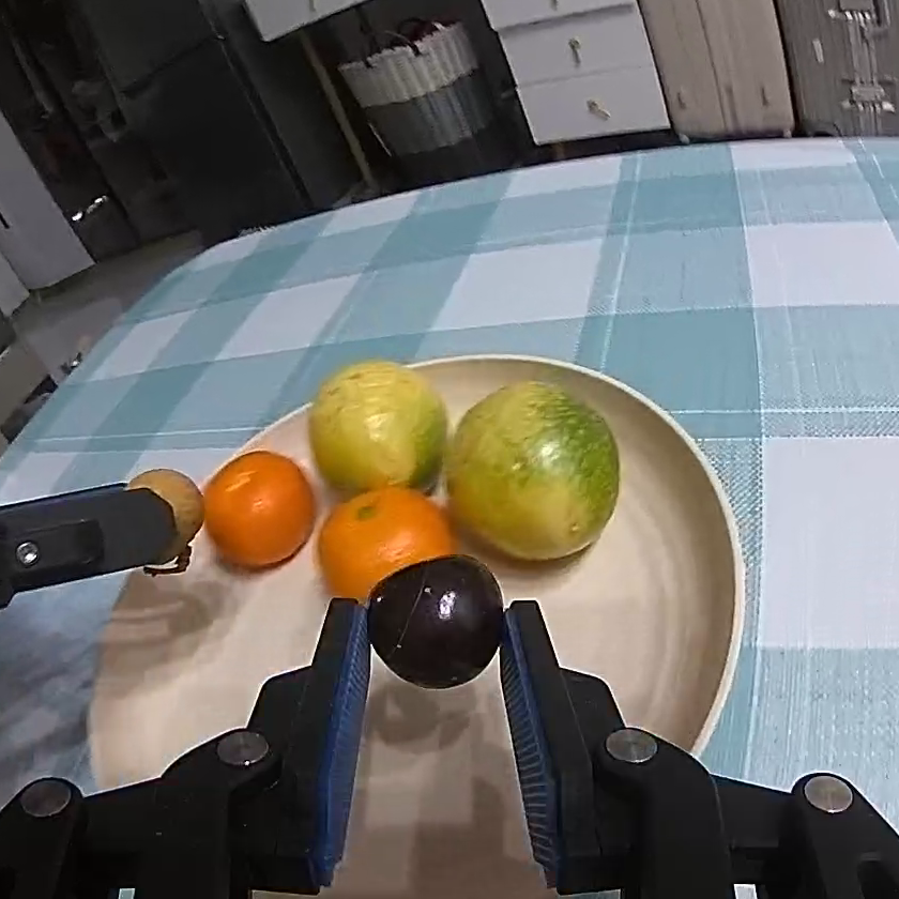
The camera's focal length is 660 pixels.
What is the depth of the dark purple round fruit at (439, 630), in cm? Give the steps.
Actual size ≈ 2.5 cm
Edges: (417, 563), (457, 685)
Size in pixels = √((457 − 417)² + (685 − 563)²) = 128 px
Distance from the camera = focal length × actual size ÷ size in pixels = 660 × 2.5 ÷ 128 = 12.9 cm
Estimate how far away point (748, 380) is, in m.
0.226
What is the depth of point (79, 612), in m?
0.269
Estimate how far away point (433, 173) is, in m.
1.854
